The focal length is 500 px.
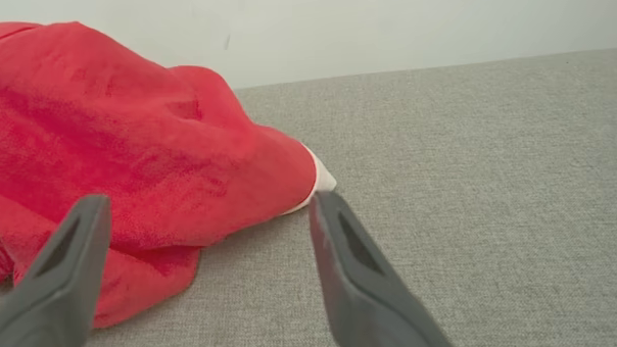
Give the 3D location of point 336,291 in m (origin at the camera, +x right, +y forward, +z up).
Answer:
(0.005, 0.088, -0.021)

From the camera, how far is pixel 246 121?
9.22 inches

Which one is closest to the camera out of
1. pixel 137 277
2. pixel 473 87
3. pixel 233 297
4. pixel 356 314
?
pixel 356 314

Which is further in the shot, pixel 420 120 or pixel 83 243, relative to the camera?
pixel 420 120

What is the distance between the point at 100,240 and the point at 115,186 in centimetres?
11.1

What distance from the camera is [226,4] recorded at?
1.851ft

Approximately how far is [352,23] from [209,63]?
17.2 centimetres

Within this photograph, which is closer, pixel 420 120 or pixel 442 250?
pixel 442 250

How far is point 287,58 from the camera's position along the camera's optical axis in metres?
0.595

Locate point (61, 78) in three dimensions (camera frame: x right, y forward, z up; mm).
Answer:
(-101, 194, 40)

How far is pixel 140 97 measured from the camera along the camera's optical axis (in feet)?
0.691

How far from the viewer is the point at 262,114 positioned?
0.380 m

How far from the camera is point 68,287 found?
79 millimetres

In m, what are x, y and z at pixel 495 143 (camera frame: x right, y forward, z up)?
(0.109, 0.309, 0.017)

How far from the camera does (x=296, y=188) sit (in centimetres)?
24.1

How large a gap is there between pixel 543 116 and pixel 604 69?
0.109 meters

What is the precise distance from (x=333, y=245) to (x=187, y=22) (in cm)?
53.7

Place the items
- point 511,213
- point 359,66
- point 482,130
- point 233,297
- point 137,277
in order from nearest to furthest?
point 137,277 < point 233,297 < point 511,213 < point 482,130 < point 359,66

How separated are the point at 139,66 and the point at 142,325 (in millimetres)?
116

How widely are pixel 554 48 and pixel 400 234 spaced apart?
0.440m

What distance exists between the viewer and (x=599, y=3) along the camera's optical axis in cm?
56.7

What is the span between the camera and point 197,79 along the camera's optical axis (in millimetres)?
265

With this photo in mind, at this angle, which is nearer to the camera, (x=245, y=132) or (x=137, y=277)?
(x=137, y=277)
